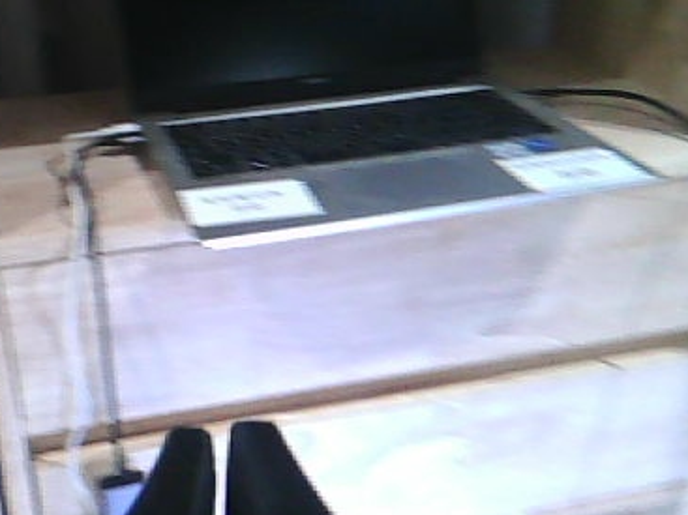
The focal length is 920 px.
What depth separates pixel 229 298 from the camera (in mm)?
626

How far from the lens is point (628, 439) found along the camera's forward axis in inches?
31.97

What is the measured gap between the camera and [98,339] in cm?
59.9

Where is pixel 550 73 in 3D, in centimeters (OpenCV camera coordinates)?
(18.5, -16.8, 88.2)

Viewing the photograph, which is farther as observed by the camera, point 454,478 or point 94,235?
point 454,478

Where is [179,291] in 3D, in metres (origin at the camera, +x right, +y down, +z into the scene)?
(-0.109, 0.023, 0.609)

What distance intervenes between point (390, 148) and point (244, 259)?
139 mm

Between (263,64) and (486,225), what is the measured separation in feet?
0.75

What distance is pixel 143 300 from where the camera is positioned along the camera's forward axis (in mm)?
601

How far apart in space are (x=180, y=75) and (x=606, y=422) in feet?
1.47

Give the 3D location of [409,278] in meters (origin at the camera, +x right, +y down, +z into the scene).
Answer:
(0.046, 0.015, 0.674)

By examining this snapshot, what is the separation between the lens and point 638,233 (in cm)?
72.7

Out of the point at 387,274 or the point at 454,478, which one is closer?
the point at 387,274

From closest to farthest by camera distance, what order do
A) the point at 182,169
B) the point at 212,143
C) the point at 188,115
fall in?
the point at 182,169
the point at 212,143
the point at 188,115

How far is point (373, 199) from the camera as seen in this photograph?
1.959ft

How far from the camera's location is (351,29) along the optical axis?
30.84 inches

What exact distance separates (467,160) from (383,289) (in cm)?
10.7

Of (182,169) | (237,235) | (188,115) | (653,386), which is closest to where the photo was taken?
(237,235)

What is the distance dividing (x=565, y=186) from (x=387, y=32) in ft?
0.81

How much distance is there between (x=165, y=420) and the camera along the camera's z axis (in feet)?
2.13

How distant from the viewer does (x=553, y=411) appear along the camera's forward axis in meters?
0.77

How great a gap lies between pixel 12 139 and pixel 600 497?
0.58 meters

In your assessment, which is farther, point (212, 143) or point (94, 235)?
point (212, 143)
